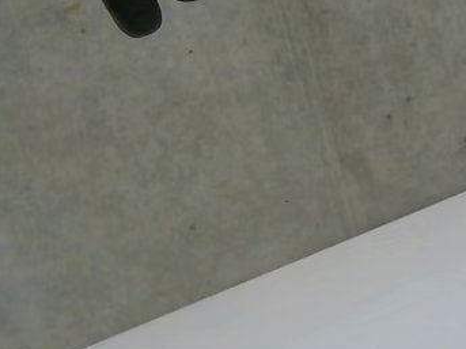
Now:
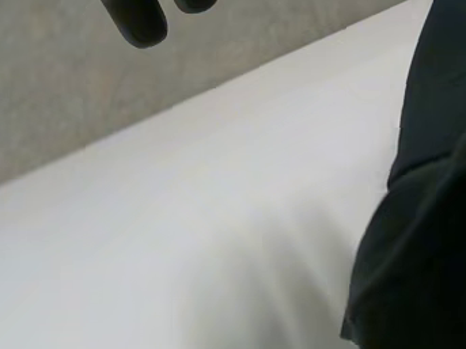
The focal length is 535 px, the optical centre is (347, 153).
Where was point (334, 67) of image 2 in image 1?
[359, 283]
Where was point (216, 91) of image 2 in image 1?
[247, 288]
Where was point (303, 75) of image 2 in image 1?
[329, 286]
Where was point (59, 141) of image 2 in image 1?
[98, 327]
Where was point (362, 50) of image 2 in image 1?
[384, 267]
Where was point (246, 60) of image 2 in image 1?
[277, 258]
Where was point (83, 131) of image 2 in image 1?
[121, 318]
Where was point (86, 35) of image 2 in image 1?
[138, 235]
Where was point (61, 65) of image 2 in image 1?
[112, 260]
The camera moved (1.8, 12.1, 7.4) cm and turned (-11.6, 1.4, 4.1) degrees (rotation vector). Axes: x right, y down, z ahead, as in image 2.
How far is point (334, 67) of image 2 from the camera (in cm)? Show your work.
Match in image 1: (359, 283)
Lens distortion: small
Corrected for the turn = (359, 283) rotated by (11.6, -1.4, -4.1) degrees = (351, 172)
Parallax in y = 172 − 67 = 105 px
Pixels from centre = 172 − 153 = 19 px
Depth = (focal length × move down − pixels from centre × move ahead) / parallax = (535 × 12.1 − 19 × 7.4) / 105 = (6473.5 − 140.6) / 105 = 6332.9 / 105 = 60.3 cm
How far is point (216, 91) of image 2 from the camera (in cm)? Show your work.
Match in image 1: (247, 288)
Lens distortion: small
Corrected for the turn = (247, 288) rotated by (11.6, -1.4, -4.1) degrees = (243, 184)
Parallax in y = 184 − 91 = 93 px
Pixels from centre = 184 − 153 = 31 px
Depth = (focal length × move down − pixels from centre × move ahead) / parallax = (535 × 12.1 − 31 × 7.4) / 93 = (6473.5 − 229.4) / 93 = 6244.1 / 93 = 67.1 cm
